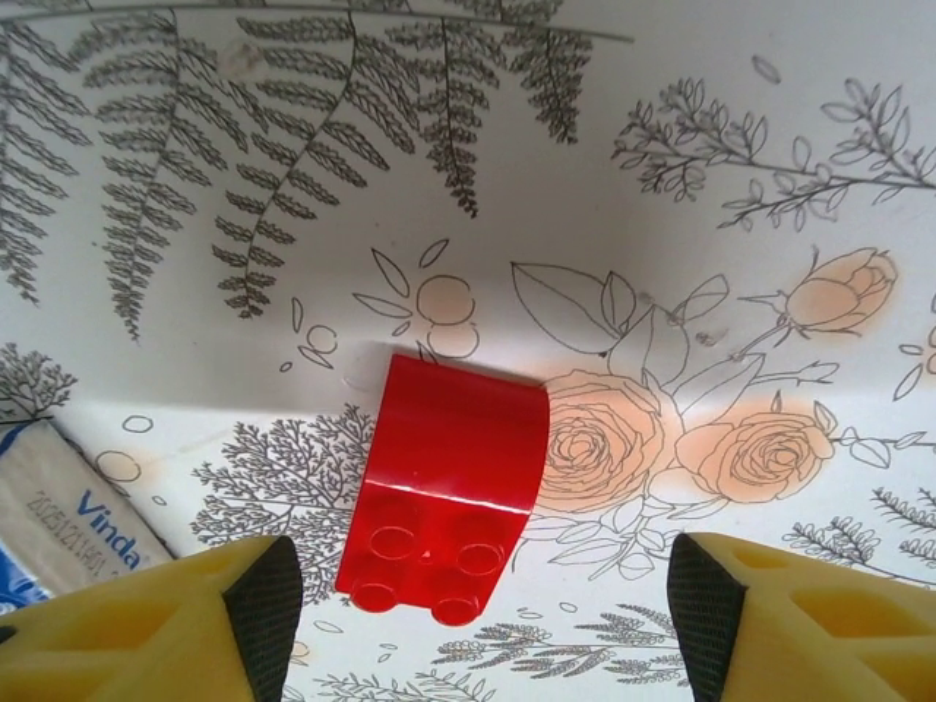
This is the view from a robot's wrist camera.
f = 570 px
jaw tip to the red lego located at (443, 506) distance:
0.6 inches
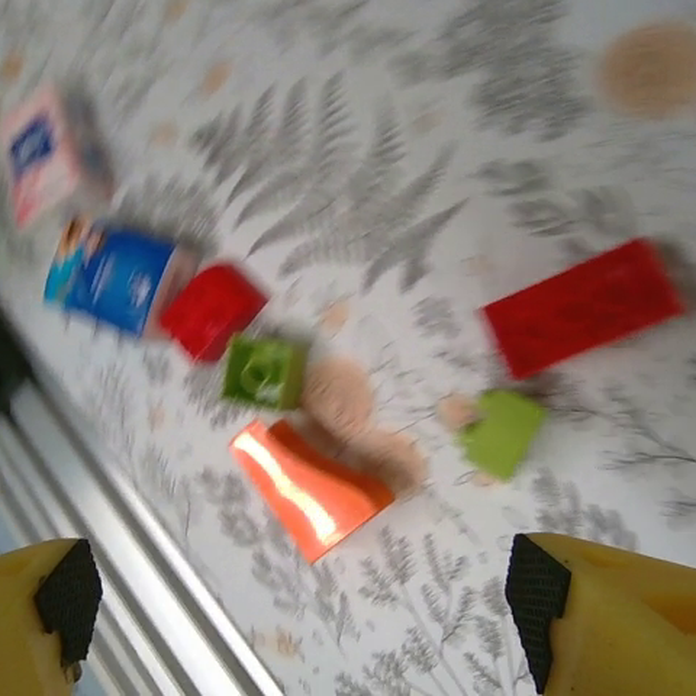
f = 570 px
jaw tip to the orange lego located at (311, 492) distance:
5.8 inches
